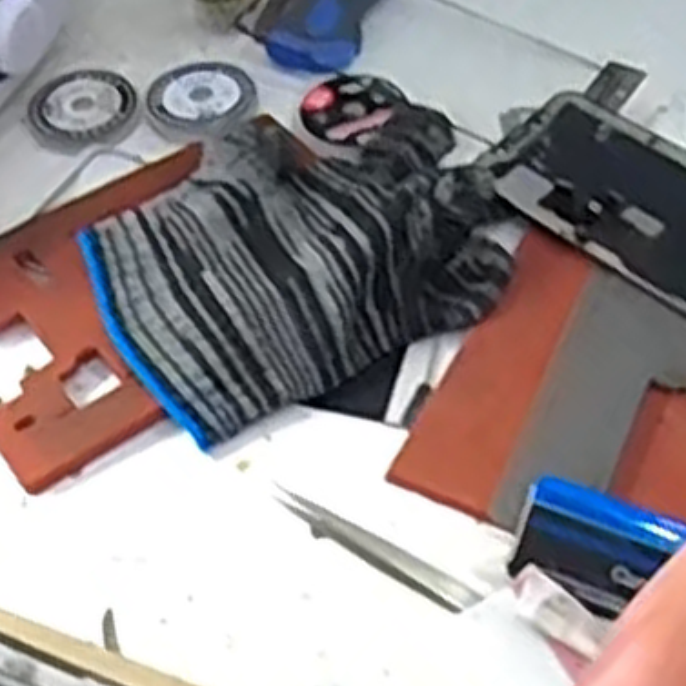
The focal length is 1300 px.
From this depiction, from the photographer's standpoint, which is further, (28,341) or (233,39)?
(233,39)

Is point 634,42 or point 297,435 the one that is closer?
point 297,435

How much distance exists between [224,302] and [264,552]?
90 millimetres

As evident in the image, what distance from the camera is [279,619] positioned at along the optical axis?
410 mm

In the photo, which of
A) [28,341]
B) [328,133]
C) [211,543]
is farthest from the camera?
[328,133]

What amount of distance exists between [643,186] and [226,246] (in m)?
0.16

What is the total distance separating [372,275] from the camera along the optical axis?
464 millimetres

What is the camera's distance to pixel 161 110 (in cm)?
55.2

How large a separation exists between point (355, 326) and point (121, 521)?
0.347 ft

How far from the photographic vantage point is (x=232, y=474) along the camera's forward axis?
0.45 metres

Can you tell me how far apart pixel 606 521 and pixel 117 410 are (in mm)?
171

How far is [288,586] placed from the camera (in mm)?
417

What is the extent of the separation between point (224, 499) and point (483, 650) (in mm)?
100

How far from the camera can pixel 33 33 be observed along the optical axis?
1.738ft

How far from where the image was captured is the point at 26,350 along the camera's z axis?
475mm

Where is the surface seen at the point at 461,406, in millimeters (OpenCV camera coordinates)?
(41, 22, 454)

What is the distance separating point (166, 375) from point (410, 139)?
0.15 m

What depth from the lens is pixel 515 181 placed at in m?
0.51

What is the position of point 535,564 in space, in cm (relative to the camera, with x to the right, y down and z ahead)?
(5.9, 6.8, 41.0)

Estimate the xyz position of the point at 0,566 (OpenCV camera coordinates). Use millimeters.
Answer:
(-110, 72, 421)

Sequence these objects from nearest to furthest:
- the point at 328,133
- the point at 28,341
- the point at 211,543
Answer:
the point at 211,543
the point at 28,341
the point at 328,133

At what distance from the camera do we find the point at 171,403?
44.8cm

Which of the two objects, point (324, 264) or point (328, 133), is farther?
point (328, 133)
